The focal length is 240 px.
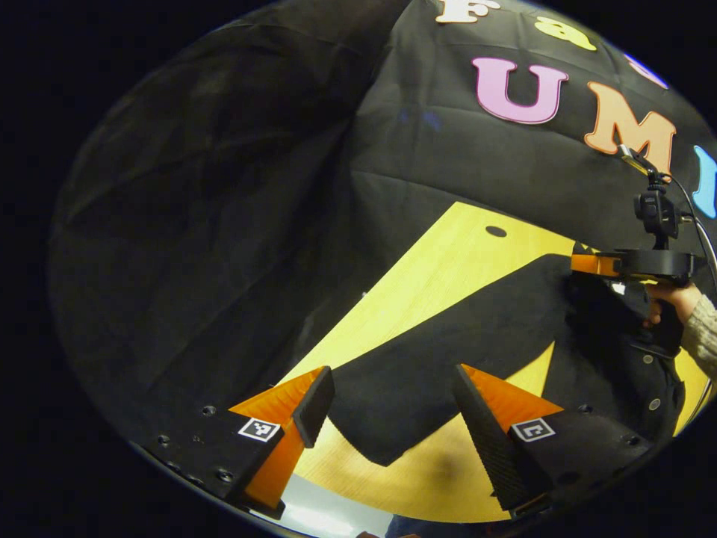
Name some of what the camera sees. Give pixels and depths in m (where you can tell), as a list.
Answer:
- knit sleeve (712, 336)
- table (435, 276): 0.334 m

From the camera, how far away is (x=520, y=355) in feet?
0.680

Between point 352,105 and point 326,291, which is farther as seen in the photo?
point 326,291

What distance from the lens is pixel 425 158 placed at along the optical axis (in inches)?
27.50

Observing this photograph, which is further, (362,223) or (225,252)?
(362,223)

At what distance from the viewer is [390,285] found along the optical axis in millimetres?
322

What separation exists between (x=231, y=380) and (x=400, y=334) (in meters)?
0.542

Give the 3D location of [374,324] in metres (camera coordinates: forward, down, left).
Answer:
(0.266, 0.073, -0.017)

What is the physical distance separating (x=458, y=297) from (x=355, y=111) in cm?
79.0

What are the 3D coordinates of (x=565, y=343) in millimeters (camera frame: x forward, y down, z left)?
(204, 112, -264)

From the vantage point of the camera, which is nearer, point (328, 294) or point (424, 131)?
point (424, 131)

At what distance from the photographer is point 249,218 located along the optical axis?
491 millimetres

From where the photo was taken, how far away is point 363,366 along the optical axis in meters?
0.214

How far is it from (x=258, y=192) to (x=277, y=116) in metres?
0.213

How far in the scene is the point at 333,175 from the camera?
74.3 cm

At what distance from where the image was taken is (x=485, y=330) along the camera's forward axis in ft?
0.805

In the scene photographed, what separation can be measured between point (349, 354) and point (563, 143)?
2.598ft

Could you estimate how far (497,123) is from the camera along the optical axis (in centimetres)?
49.6
